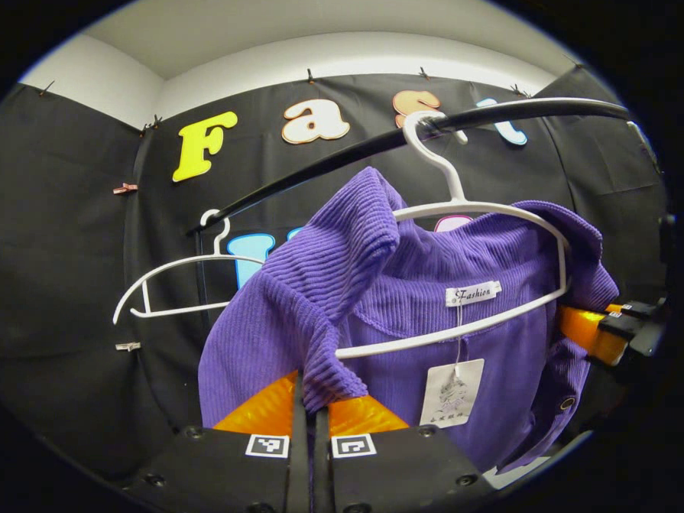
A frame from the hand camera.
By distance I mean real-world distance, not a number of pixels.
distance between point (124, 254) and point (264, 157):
71.1 cm
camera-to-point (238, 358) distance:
12.5 cm
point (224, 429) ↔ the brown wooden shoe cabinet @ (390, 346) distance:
Not found
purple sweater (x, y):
(433, 323)
